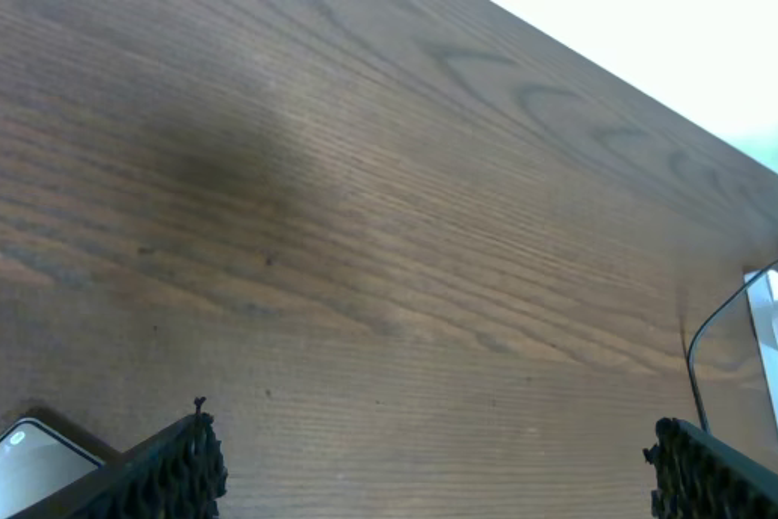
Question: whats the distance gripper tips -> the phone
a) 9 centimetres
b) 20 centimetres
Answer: b) 20 centimetres

